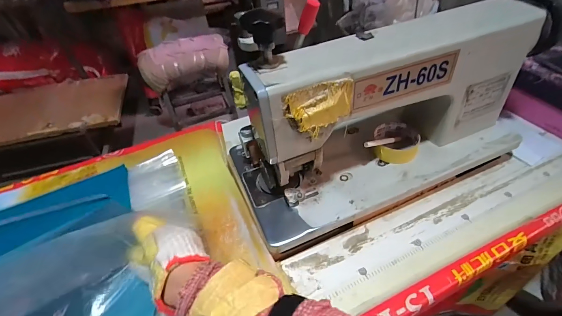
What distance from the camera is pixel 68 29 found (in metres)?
1.815

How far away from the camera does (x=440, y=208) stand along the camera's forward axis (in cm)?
47.9

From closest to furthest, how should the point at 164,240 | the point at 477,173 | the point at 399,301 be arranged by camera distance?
1. the point at 164,240
2. the point at 399,301
3. the point at 477,173

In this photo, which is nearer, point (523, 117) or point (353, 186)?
point (353, 186)

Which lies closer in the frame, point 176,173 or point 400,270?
point 400,270

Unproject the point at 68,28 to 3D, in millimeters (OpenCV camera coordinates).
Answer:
(-1222, -751, 1812)

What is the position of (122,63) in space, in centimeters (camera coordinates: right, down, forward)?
(-103.7, -62.0, 203.2)

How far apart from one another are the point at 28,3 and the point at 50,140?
710 mm

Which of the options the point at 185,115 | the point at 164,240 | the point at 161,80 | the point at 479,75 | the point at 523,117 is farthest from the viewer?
the point at 185,115

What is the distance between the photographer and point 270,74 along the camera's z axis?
34.5 centimetres

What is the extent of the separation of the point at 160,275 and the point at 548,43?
0.682m

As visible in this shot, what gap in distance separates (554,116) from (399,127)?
0.350m

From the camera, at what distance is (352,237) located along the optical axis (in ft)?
1.496

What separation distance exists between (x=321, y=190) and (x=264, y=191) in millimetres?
94

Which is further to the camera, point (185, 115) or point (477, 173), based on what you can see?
point (185, 115)

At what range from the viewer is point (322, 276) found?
0.416m

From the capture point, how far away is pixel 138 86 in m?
2.183

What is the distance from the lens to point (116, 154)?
628 millimetres

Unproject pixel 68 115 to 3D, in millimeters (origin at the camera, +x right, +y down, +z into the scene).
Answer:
(-1050, -208, 1543)

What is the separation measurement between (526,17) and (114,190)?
70.1 cm

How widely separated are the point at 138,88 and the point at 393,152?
2.136m

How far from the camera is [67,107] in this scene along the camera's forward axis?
1.594 metres

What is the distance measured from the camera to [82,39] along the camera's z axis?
187.1 centimetres
